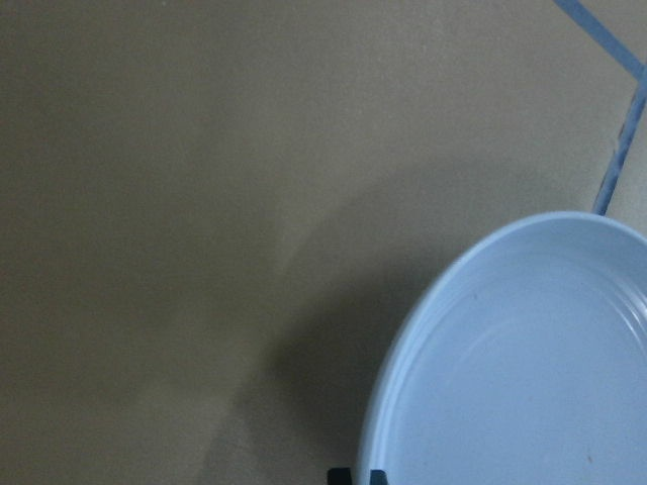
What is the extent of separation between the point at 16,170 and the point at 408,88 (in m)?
0.145

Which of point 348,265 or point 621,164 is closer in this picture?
point 348,265

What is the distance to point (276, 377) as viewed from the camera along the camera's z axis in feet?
0.594

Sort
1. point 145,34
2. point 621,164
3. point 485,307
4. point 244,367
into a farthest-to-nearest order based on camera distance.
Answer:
1. point 621,164
2. point 485,307
3. point 244,367
4. point 145,34

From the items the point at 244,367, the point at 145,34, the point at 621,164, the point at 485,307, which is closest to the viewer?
the point at 145,34

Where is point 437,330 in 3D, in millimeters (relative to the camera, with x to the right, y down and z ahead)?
(46, 34, 189)

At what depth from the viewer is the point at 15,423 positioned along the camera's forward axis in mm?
148

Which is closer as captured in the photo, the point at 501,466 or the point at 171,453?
the point at 171,453

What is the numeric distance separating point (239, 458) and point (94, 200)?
0.107 m

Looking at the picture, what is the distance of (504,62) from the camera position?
214 mm

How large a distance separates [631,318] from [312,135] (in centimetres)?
17.9

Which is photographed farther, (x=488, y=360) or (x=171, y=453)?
(x=488, y=360)

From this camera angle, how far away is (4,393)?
146 mm

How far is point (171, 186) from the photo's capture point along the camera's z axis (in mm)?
161

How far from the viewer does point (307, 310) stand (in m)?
0.184

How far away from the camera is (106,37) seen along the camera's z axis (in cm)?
15.0

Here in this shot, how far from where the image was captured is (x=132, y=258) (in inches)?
6.21

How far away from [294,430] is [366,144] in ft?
0.385

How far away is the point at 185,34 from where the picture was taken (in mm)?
159

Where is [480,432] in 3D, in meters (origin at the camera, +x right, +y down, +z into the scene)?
(0.066, 0.079, 0.198)

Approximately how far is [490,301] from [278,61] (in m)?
0.130

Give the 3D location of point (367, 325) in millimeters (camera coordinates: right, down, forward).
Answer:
(18, 33, 195)
